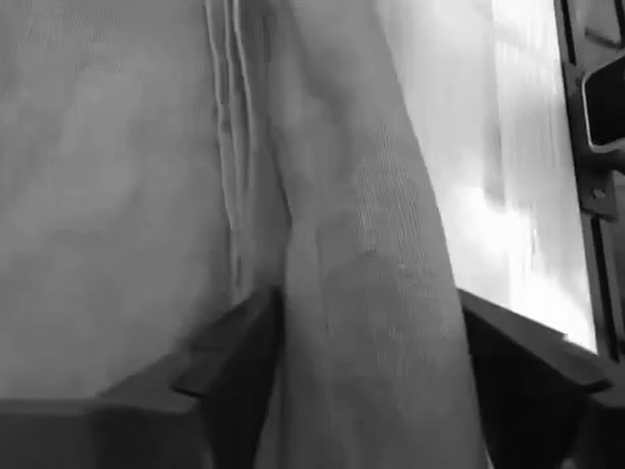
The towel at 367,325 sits 8.9 centimeters from the camera.
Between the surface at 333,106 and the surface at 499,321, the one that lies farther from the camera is the surface at 333,106.
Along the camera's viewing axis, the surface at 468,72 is 17.7 centimeters out.
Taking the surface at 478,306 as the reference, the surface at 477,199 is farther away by 6.9 centimeters.
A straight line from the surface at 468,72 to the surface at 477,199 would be 5.8 centimeters long.
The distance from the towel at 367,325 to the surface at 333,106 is 5.4 centimeters.
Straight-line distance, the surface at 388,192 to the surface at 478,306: 3.1 centimeters.
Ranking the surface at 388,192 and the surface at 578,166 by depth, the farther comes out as the surface at 578,166.
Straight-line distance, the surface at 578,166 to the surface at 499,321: 14.4 centimeters.
